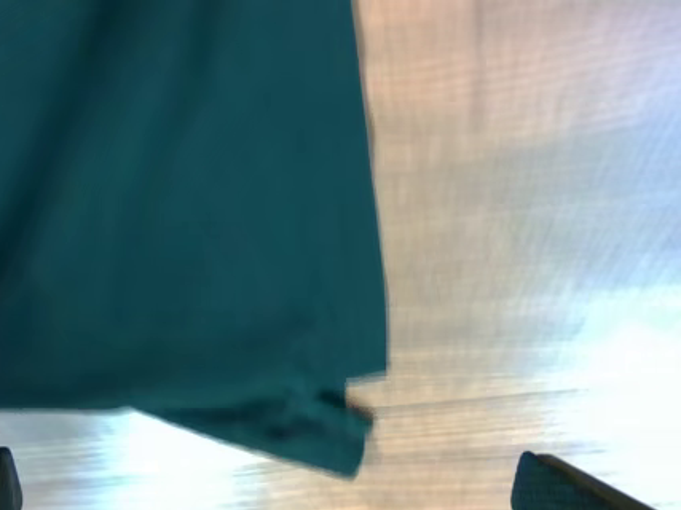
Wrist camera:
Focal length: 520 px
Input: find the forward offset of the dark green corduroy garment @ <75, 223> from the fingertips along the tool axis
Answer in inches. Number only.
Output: 7.1
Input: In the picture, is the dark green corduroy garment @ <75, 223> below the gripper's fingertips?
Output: Nope
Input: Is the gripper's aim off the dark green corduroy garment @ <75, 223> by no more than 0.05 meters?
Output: Nope
